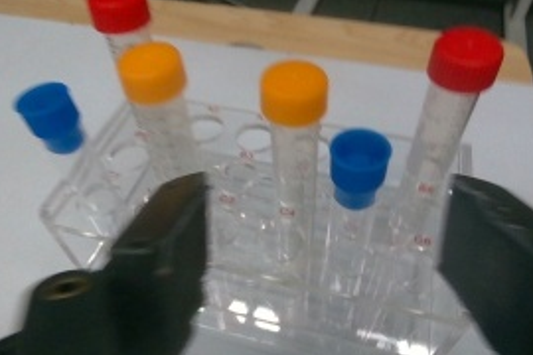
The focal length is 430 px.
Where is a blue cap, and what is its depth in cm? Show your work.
Pixel: (44, 105)
Opposite edges: (36, 88), (66, 152)
Size in pixels = sqrt((66 - 36)^2 + (152 - 88)^2) = 71 px
Actual size: about 2.2 cm
Distance = focal length * actual size / size in pixels = 430 * 2.2 / 71 = 13.3 cm
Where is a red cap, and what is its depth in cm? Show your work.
Pixel: (466, 60)
Opposite edges: (432, 50), (499, 69)
Size in pixels = sqrt((499 - 432)^2 + (69 - 50)^2) = 70 px
Actual size: about 2.0 cm
Distance = focal length * actual size / size in pixels = 430 * 2.0 / 70 = 12.3 cm
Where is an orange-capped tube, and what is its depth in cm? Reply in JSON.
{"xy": [295, 79], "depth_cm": 12.7}
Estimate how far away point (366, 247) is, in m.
0.150
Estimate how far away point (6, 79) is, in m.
0.330
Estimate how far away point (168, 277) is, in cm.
6.8
